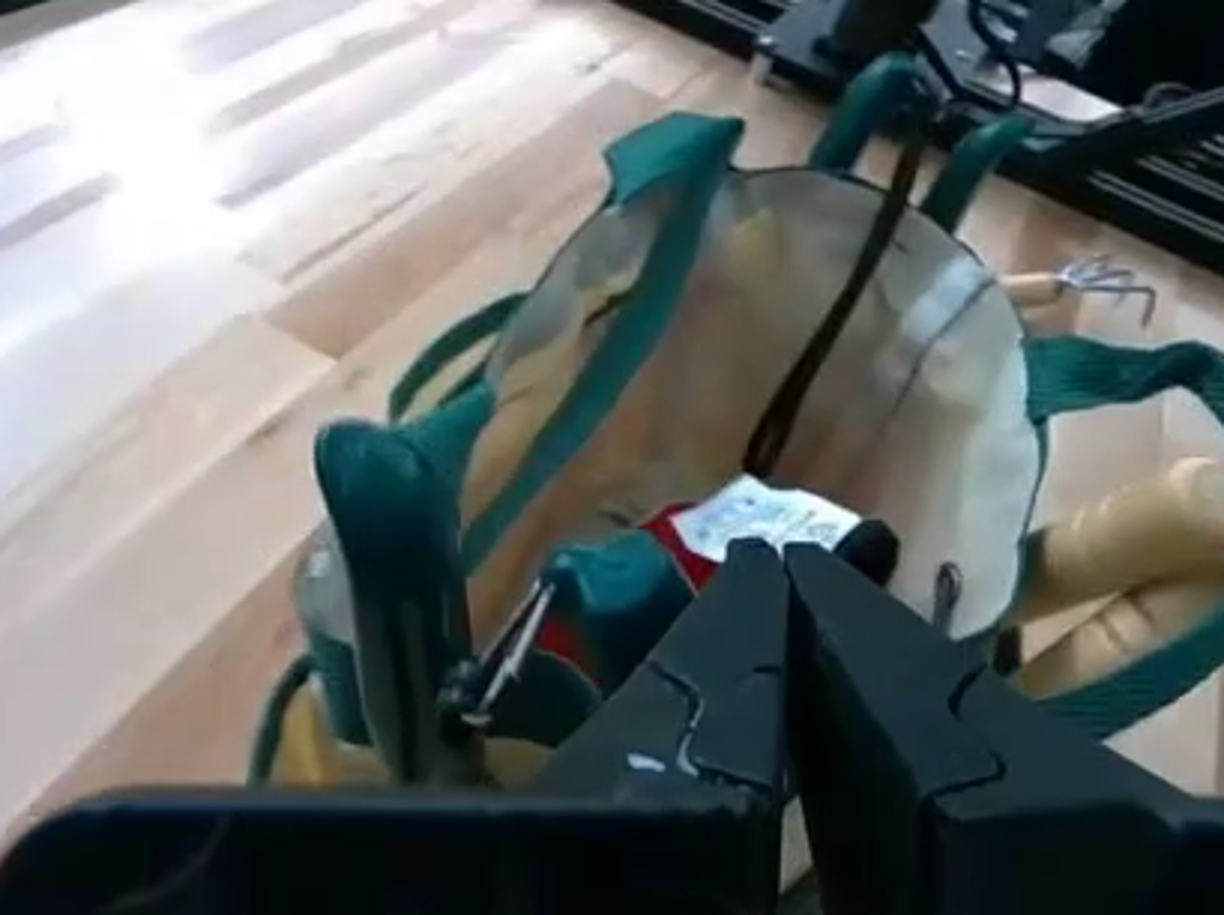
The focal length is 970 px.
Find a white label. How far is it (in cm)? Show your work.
Position in the image: (779, 515)
Opposite edges: (671, 525), (838, 507)
Apparent span = √((838 − 671)² + (525 − 507)²) = 168 px
True span ≈ 3.8 cm
Distance from the camera = focal length × true span ÷ apparent span = 970 × 3.8 ÷ 168 = 21.9 cm
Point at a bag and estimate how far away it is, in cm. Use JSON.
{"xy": [767, 327], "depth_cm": 29.1}
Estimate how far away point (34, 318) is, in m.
0.368
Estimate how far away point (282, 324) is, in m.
0.397
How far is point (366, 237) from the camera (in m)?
0.448
